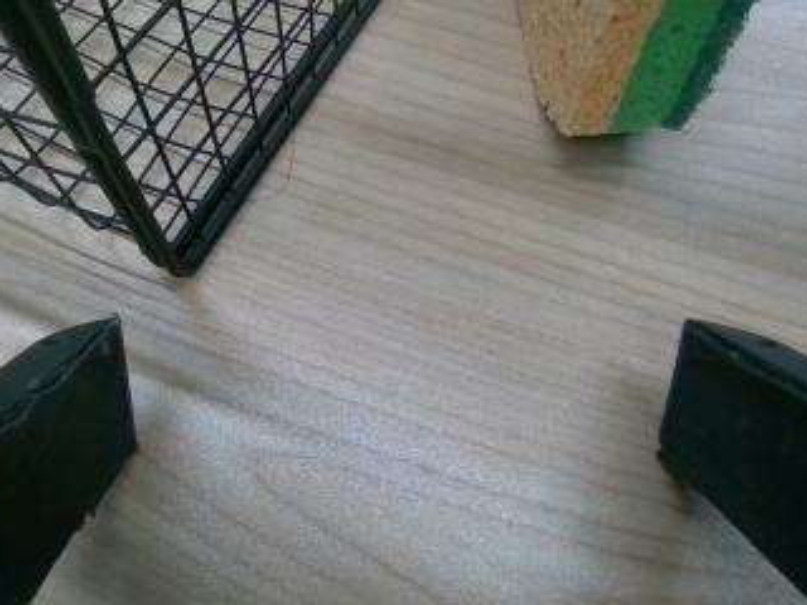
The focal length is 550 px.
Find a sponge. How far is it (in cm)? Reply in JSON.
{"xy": [629, 56], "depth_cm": 10.1}
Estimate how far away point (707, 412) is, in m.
0.08
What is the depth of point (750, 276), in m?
0.11
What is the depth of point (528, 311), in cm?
10.6
